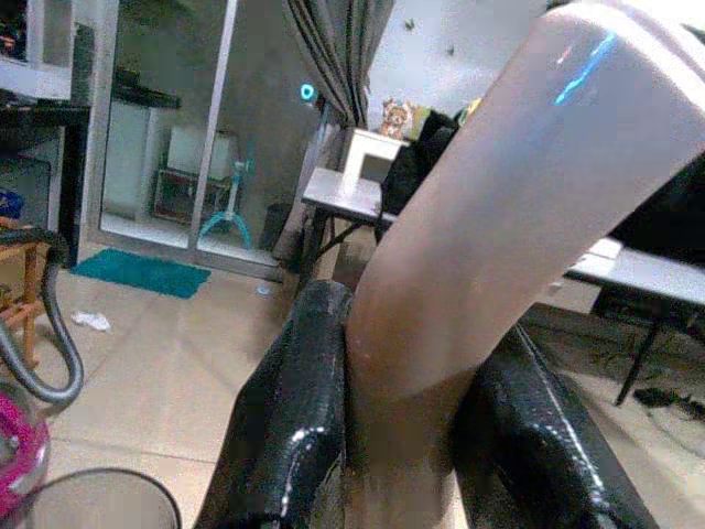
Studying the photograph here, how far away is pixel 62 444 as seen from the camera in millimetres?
969

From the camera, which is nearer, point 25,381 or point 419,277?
point 419,277

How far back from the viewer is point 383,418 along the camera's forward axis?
0.220 feet

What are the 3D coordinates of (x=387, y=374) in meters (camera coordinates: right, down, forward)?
(0.005, 0.016, 0.063)

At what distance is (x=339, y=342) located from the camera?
71 mm

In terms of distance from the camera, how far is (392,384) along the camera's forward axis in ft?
0.209

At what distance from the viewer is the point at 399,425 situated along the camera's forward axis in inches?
2.64

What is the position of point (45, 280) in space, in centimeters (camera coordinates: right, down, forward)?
(-75.0, 5.2, 109.5)

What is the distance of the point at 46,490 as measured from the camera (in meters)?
0.645

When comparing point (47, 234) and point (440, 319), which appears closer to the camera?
point (440, 319)

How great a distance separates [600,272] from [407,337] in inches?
47.32

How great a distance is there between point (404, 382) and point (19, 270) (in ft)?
3.912

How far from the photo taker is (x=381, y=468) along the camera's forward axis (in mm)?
72

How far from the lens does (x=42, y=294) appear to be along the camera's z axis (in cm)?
111.5

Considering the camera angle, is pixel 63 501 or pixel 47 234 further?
pixel 47 234

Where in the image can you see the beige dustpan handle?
(517,187)

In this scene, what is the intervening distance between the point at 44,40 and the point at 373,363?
1563 millimetres
